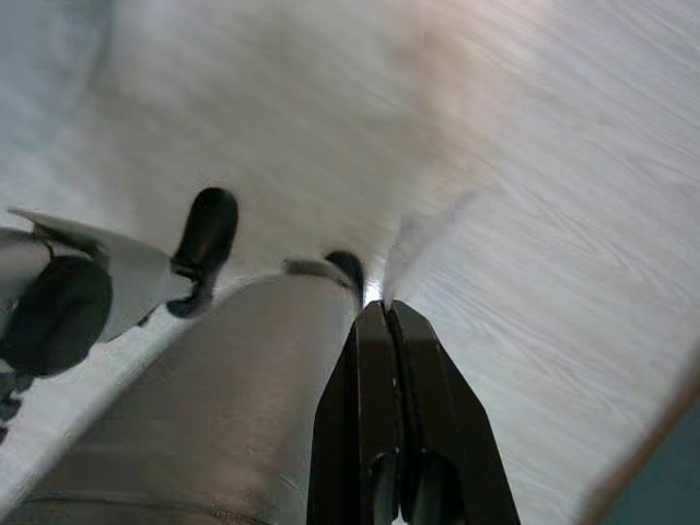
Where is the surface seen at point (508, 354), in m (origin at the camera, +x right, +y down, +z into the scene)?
(0.218, 0.138, 0.602)

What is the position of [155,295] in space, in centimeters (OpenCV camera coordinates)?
(-18.5, 4.0, 42.1)

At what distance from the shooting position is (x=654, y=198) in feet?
1.870

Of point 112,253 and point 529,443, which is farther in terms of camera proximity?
point 529,443

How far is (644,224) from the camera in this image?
1.885 feet

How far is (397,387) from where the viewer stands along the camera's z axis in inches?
2.91

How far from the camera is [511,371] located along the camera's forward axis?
605 mm

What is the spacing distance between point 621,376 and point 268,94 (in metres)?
0.610

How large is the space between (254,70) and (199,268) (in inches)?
10.35

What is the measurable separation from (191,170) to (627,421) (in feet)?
2.266

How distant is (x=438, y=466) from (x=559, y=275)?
58.7 cm

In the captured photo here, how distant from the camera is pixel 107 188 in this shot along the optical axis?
0.586m

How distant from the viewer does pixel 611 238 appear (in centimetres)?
57.8

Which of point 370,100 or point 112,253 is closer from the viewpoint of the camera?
point 112,253

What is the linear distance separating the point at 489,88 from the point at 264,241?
35.4 centimetres

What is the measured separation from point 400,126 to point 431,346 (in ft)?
1.720

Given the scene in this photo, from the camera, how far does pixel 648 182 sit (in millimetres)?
568

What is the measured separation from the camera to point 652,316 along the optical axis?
588 mm

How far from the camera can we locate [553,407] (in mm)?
610

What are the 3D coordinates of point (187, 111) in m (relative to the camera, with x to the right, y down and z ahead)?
(-0.211, -0.187, 0.574)
